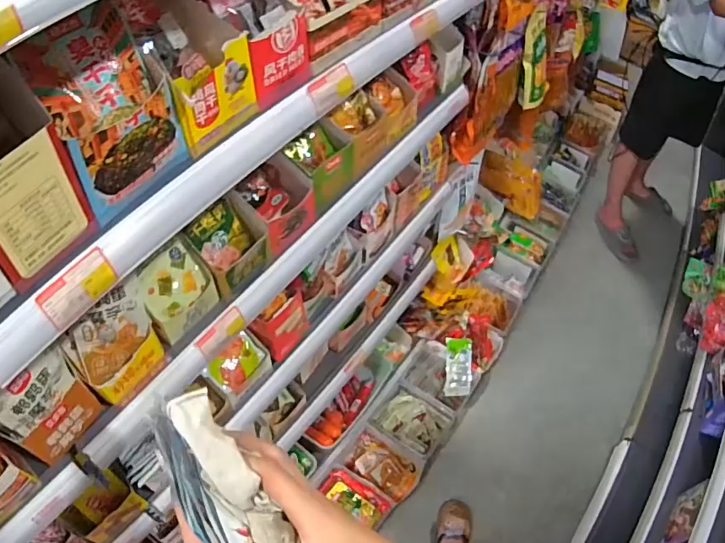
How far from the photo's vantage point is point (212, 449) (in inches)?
11.11

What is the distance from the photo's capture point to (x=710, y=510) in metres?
0.714

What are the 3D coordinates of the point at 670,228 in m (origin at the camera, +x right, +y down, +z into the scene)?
(1.351, -0.170, 1.974)

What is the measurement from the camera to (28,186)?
309mm

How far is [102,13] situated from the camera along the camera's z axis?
1.163 ft

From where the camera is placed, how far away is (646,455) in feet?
4.498

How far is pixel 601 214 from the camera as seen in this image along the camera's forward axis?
1.932 m

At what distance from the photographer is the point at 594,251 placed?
184.7 cm

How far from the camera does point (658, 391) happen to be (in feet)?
4.746

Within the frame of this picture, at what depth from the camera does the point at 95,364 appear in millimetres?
508

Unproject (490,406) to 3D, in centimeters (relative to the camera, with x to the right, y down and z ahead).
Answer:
(38.7, 40.5, 148.9)
